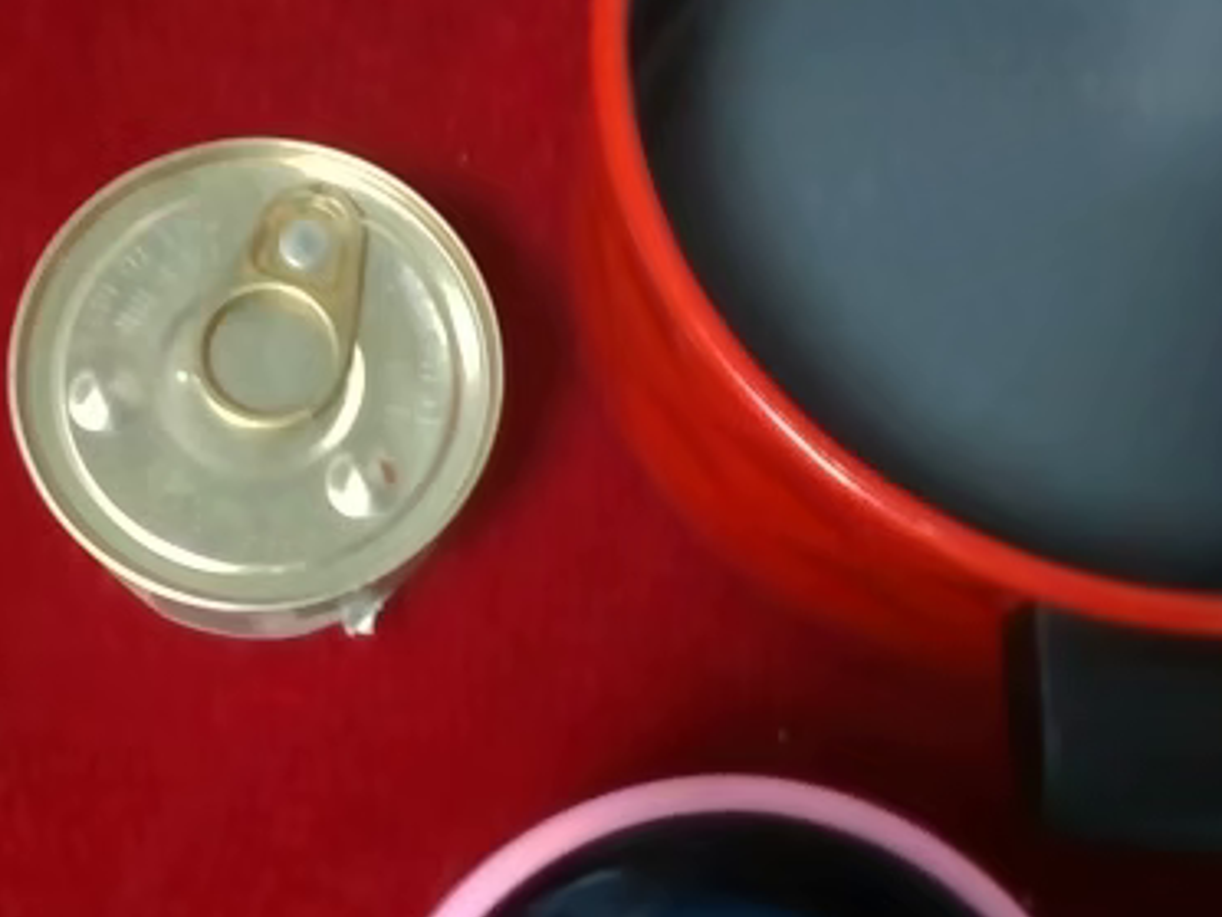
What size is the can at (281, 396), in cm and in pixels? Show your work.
Actual span ≈ 6.7 cm
Edge pixels: (61, 230), (448, 523)
Span in the image = √((448 − 61)² + (523 − 230)²) = 485 px
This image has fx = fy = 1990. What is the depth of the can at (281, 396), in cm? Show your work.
Depth = focal length × actual span ÷ span in the image = 1990 × 6.7 ÷ 485 = 27.5 cm
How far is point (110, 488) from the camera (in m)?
0.267
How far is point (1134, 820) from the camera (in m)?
0.227
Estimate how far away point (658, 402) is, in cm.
26.5
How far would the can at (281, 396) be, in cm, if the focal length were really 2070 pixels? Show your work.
Depth = focal length × actual span ÷ span in the image = 2070 × 6.7 ÷ 485 = 28.6 cm
